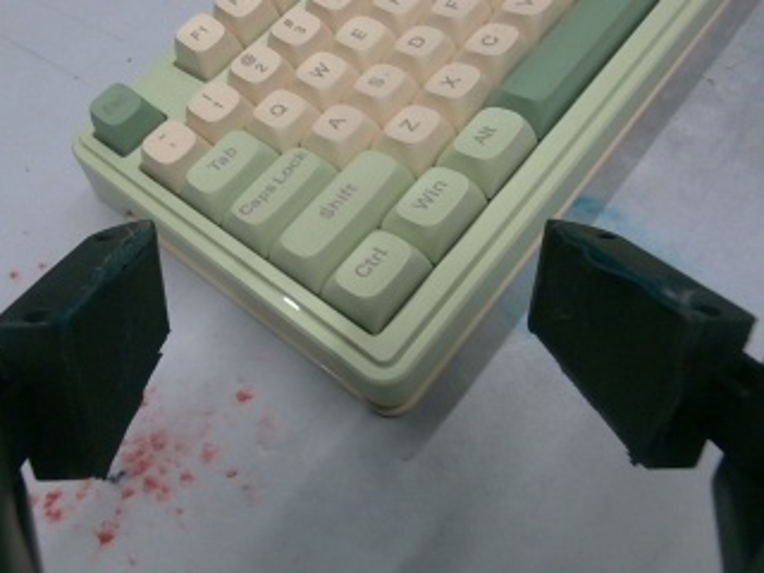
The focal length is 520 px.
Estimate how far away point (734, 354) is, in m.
0.071
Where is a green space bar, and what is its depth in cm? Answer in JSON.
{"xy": [552, 77], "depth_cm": 13.8}
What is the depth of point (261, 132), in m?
0.154
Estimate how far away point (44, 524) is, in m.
0.141
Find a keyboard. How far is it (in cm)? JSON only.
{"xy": [352, 144], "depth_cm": 14.4}
